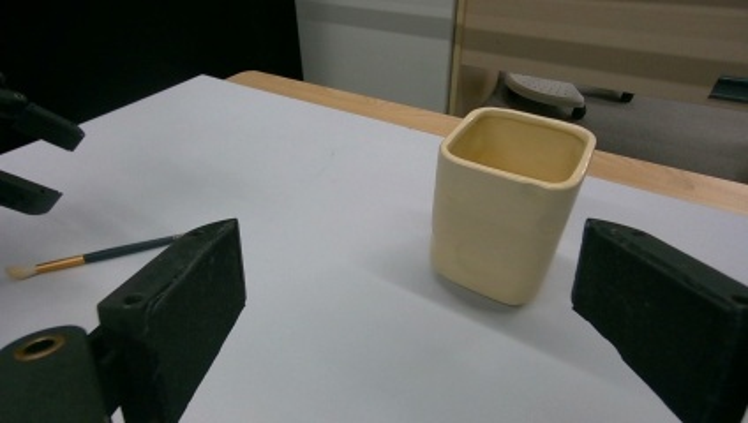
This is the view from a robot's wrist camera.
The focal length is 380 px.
the cup aperture needed:
7.7 cm
the cup size along longest axis:
12.8 cm
the cup depth value:
21.4 cm
